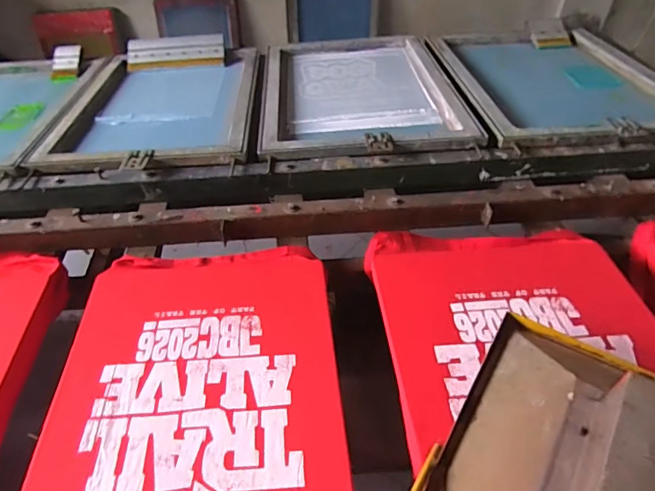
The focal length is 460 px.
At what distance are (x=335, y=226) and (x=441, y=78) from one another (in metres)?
0.57

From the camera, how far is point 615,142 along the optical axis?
0.96 metres

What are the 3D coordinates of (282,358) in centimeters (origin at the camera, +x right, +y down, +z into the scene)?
(-6.8, 16.5, 66.6)

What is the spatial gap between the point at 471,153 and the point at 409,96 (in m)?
0.26

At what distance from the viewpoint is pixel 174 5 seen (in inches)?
85.46

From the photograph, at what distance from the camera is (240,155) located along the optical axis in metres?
0.92

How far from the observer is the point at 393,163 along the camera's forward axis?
0.94 metres

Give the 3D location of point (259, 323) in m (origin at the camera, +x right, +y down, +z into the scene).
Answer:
(-0.108, 0.121, 0.710)

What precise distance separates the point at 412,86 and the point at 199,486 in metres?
0.99

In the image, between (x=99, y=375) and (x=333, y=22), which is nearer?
(x=99, y=375)

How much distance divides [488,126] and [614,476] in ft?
2.48

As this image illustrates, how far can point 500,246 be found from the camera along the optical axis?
0.87m

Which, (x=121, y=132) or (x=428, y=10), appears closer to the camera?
(x=121, y=132)

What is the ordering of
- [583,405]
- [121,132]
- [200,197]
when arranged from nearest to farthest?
[583,405], [200,197], [121,132]

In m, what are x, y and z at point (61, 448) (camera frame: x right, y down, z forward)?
(-0.337, 0.258, 0.554)

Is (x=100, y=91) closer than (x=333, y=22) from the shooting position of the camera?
Yes

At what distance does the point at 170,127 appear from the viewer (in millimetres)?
1056

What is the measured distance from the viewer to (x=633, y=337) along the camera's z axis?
28.09 inches

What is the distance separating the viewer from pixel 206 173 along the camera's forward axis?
899 millimetres

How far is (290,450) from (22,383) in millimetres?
415

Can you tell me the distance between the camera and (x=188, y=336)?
68.8 cm

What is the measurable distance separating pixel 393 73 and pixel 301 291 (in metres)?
0.75

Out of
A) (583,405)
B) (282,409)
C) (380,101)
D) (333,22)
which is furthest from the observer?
(333,22)
